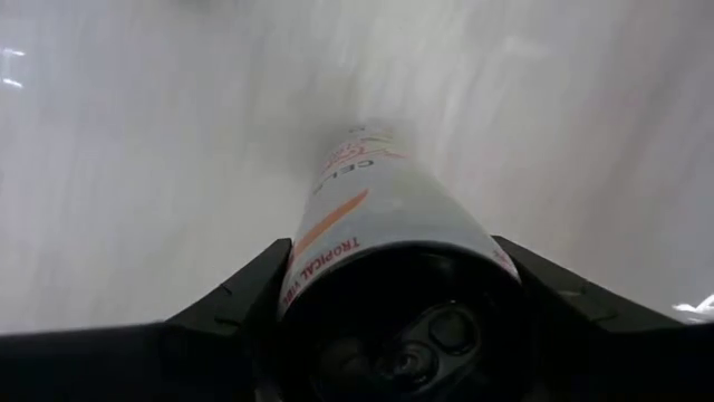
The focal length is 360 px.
(1) Let me know whether the spot at (37, 307) is farther from the camera than 13 inches.
Options: No | Yes
Solution: No
(2) Let me know whether the spot at (421, 345) is farther from the camera than 6.6 inches.
Options: Yes | No
Solution: No
(3) Let me know whether the spot at (431, 228) is farther from the camera than 7 inches.
Options: No | Yes
Solution: No
(4) Let me know whether the spot at (95, 310) is farther from the camera than 20 inches.
Options: Yes | No
Solution: No
(5) Let me know whether the spot at (578, 259) is farther from the camera than 20 inches.
Options: No | Yes
Solution: No
(6) Let me know whether the spot at (533, 86) is farther from the camera than 5 inches.
Options: Yes | No
Solution: Yes
(7) Estimate, in the real 3D scene, the distance from the spot at (95, 310) to the spot at (421, 345).
Options: 9.9 inches | 15.2 inches
Solution: 9.9 inches
(8) Give me the direct distance from the spot at (533, 86) to the spot at (474, 55).
Options: 4.3 inches | 1.7 inches | 2.7 inches
Solution: 1.7 inches
